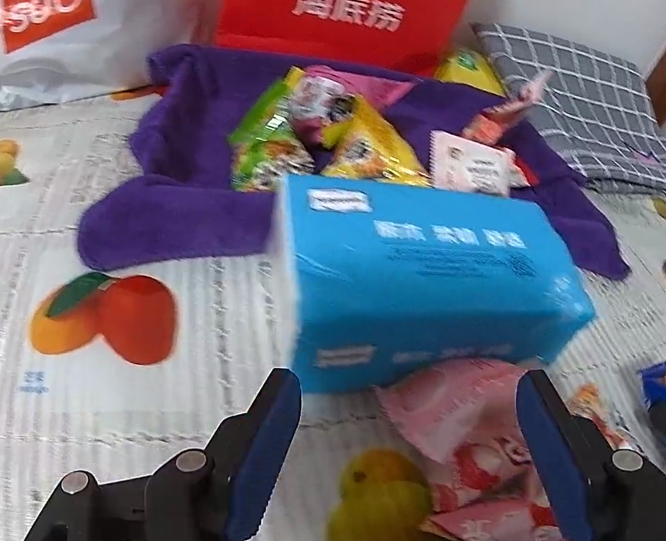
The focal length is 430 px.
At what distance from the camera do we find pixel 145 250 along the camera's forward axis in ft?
0.694

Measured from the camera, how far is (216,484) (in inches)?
2.88

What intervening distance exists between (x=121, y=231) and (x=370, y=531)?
0.601 feet

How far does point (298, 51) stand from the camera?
13.87 inches

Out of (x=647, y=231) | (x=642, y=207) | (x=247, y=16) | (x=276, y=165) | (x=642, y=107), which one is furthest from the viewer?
(x=642, y=107)

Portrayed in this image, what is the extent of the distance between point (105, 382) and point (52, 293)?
0.201ft

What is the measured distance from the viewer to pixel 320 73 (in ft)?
0.901

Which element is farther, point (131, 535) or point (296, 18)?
point (296, 18)

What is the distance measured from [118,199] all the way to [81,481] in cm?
15.9

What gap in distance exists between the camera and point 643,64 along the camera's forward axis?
0.512m

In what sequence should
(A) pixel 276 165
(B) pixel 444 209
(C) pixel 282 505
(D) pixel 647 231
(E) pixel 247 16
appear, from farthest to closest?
1. (D) pixel 647 231
2. (E) pixel 247 16
3. (A) pixel 276 165
4. (B) pixel 444 209
5. (C) pixel 282 505

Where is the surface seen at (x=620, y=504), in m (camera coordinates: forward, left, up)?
(0.056, -0.050, -0.044)

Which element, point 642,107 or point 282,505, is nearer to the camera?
point 282,505

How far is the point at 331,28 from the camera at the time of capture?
340 millimetres

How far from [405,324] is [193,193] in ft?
0.409

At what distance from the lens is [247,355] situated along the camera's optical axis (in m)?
0.196

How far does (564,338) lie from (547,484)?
0.464 ft

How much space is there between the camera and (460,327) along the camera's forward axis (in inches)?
6.75

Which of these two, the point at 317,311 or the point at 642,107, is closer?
the point at 317,311

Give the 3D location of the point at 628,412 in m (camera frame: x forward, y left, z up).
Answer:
(0.211, -0.184, -0.093)

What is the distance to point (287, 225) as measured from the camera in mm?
178

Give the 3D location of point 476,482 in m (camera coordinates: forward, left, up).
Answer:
(0.153, -0.056, -0.089)

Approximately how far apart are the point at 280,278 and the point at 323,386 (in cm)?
5.2
